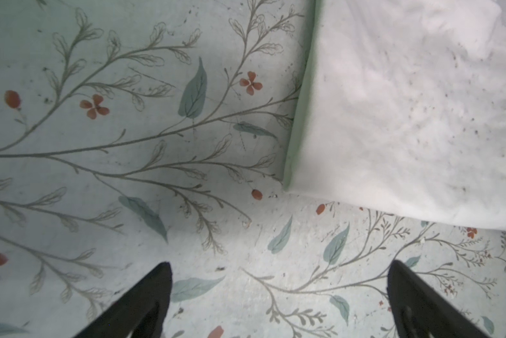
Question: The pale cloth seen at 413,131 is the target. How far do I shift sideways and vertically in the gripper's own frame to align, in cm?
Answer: Right 10.8 cm / up 2.3 cm.

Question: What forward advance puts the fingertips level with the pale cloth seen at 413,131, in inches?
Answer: About 3.8 in.

